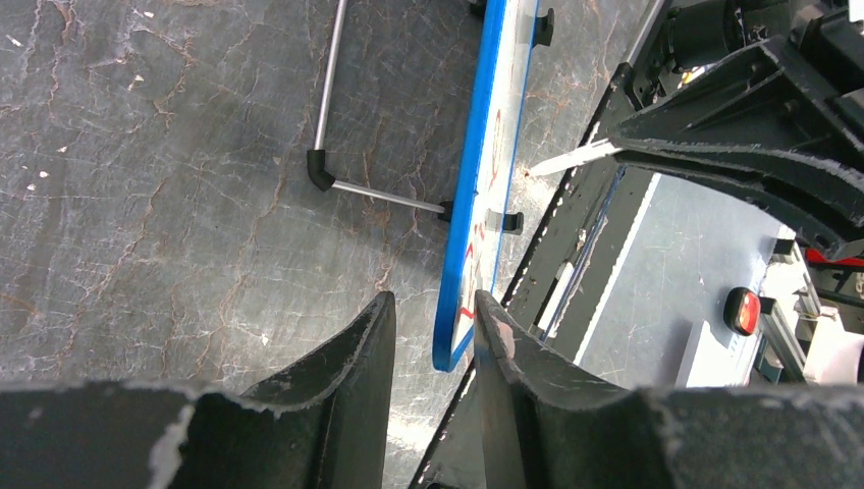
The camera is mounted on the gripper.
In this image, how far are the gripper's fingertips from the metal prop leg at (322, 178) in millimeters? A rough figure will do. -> It measures 150 mm.
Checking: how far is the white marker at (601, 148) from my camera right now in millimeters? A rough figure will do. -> The white marker at (601, 148) sits about 251 mm away.
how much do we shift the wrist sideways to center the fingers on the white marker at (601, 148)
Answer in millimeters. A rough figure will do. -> Estimate: 96 mm to the right.
